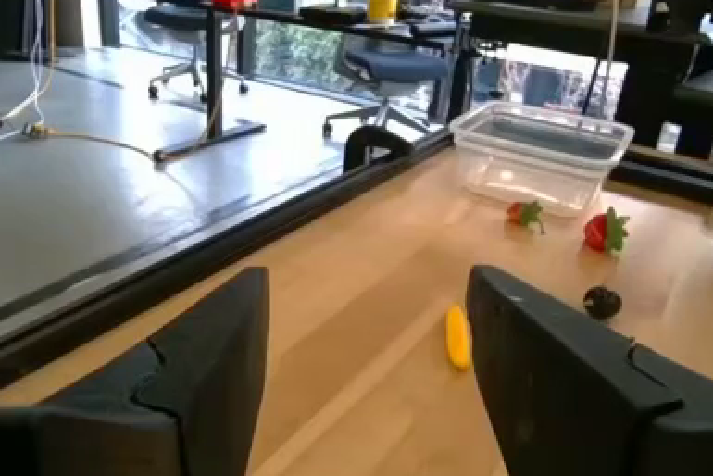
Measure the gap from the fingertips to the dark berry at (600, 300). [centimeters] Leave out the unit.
39

